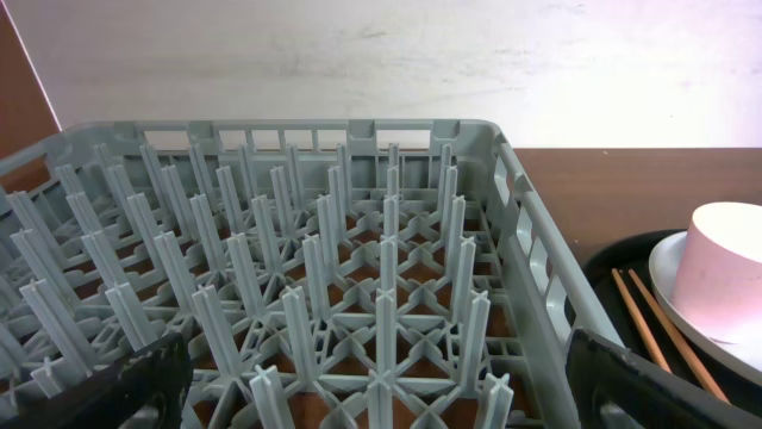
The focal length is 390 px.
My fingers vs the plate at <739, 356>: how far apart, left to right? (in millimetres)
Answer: Around 260 millimetres to the right.
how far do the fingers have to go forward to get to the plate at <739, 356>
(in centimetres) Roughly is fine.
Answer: 13 centimetres more.
